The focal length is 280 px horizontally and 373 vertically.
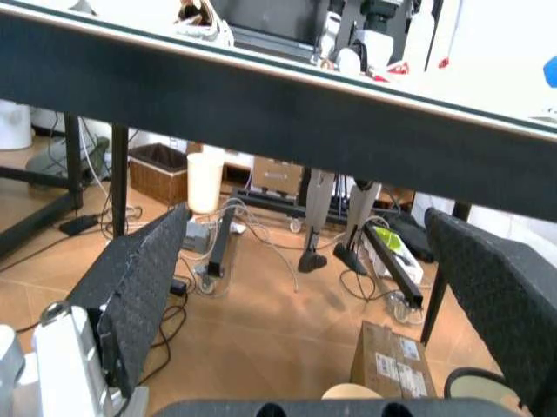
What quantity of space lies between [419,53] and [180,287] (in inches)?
43.20

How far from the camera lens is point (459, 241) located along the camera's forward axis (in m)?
0.099

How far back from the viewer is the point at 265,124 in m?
0.181

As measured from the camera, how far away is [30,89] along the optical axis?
0.183 metres

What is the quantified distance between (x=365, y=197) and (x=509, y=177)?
108.6 cm

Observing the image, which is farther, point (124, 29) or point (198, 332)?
point (198, 332)

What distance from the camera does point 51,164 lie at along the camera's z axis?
5.807 feet

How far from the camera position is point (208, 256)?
59.85 inches

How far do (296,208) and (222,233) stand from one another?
0.650 meters

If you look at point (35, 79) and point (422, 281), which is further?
point (422, 281)

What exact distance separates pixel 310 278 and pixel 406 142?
1.409 meters

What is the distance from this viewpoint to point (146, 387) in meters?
0.832

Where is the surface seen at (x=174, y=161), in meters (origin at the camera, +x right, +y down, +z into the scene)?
(-0.780, -0.273, 2.155)

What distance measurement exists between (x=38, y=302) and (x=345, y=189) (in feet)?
6.365

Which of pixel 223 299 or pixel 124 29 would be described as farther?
pixel 223 299

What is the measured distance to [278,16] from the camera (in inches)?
86.46

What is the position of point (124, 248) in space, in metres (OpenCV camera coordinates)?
(-0.041, 0.008, 0.076)

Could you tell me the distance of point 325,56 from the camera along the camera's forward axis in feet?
3.356

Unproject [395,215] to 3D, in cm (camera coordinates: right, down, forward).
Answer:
(91.1, 4.2, 215.2)

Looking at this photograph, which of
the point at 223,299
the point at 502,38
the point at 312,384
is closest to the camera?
the point at 312,384

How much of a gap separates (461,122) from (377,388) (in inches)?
29.48

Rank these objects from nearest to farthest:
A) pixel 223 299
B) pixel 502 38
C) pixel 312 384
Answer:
pixel 312 384, pixel 223 299, pixel 502 38

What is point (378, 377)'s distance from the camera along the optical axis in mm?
800
